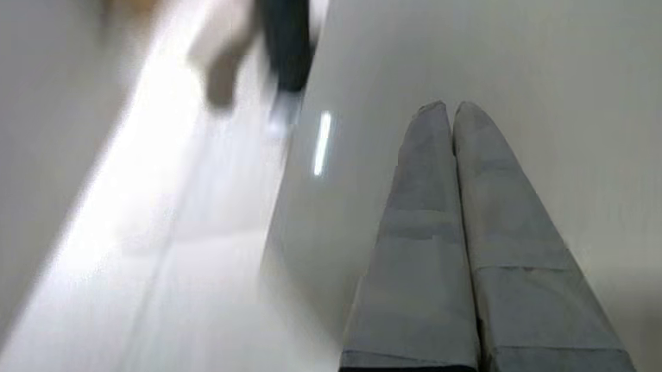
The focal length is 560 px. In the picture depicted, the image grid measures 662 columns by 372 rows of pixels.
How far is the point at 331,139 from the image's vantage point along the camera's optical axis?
418mm

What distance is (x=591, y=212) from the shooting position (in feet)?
1.10

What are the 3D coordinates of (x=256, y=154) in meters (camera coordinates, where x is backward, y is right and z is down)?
(-1.633, -0.206, -0.093)

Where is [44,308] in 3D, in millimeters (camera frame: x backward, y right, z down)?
(-1504, -705, 302)

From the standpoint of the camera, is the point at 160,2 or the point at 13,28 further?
the point at 160,2

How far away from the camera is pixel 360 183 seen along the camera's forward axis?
15.19 inches

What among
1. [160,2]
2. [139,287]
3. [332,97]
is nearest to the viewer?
[332,97]

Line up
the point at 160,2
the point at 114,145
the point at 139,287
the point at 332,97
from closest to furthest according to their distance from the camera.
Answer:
the point at 332,97 → the point at 139,287 → the point at 114,145 → the point at 160,2

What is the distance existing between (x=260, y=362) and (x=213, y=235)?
38.0cm

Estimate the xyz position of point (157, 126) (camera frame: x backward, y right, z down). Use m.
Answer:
(-1.804, -0.530, -0.187)

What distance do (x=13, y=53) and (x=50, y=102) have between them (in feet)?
0.55

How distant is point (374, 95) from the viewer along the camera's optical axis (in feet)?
1.44

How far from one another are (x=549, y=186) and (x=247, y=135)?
1368mm

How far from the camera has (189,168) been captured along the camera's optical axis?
1.67 metres

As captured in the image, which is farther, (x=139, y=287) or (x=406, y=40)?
(x=139, y=287)

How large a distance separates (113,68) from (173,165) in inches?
16.72

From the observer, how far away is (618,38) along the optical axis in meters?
0.42

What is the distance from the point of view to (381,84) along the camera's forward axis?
444 mm

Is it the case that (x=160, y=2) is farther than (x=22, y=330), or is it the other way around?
(x=160, y=2)

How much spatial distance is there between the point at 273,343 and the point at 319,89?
937 millimetres

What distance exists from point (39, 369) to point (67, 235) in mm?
375

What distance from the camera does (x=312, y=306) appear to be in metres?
0.39

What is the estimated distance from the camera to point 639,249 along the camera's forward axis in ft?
1.03
